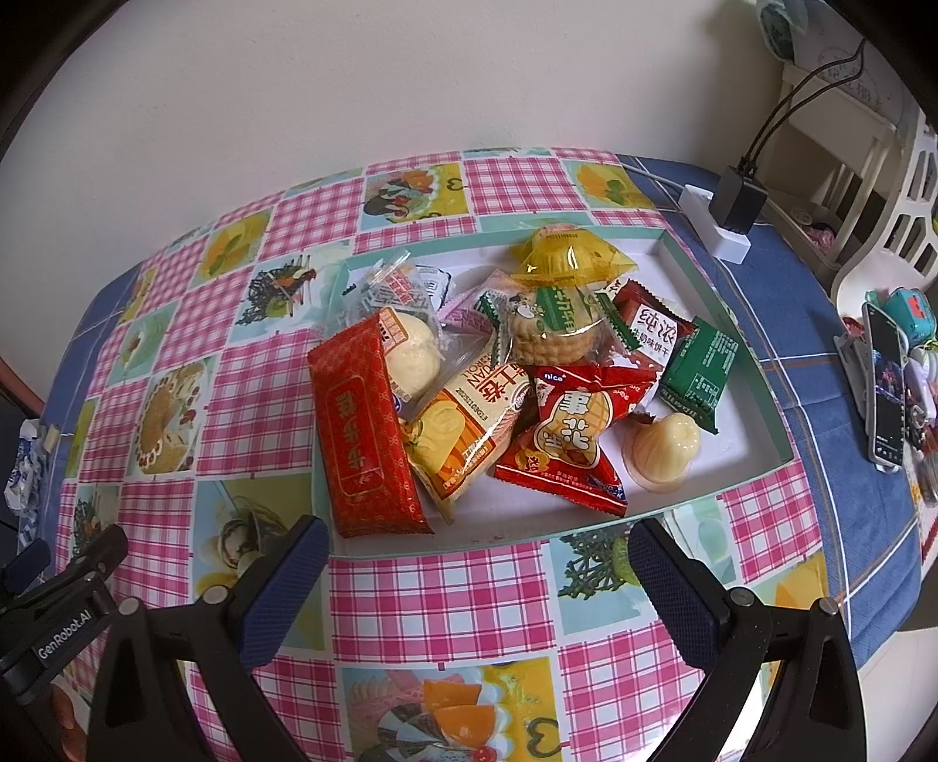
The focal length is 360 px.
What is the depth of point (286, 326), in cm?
27.6
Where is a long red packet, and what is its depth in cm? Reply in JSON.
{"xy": [364, 434], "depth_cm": 17.6}
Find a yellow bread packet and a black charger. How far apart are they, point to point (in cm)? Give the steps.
Yellow bread packet: pixel (464, 440), depth: about 17.8 cm
Black charger: pixel (730, 220), depth: about 26.3 cm
Difference across the image: about 34.2 cm
Depth difference = 26.3 - 17.8 = 8.5 cm
Total distance = sqrt(difference across the image^2 + depth difference^2) = sqrt(34.2^2 + 8.5^2) = 35.2 cm
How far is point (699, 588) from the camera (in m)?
0.065
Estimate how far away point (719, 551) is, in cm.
17.2
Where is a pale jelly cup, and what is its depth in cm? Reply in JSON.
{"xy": [663, 449], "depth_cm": 17.6}
